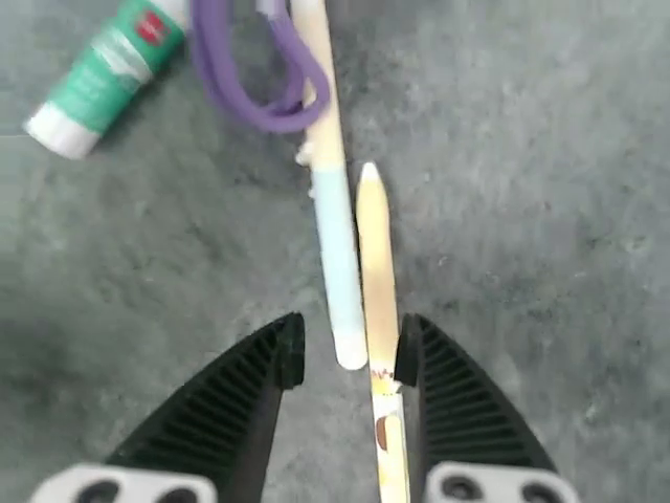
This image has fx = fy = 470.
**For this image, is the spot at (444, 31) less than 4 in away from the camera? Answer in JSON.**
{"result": false}

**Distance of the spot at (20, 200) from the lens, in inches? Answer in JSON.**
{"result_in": 7.2}

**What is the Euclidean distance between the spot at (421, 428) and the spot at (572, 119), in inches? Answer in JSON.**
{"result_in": 5.3}

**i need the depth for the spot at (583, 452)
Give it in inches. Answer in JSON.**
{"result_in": 6.7}

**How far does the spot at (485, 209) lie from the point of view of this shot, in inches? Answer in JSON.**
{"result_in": 6.8}

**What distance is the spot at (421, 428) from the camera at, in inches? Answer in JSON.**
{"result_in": 3.5}

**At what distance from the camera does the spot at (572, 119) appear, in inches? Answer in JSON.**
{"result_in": 6.8}

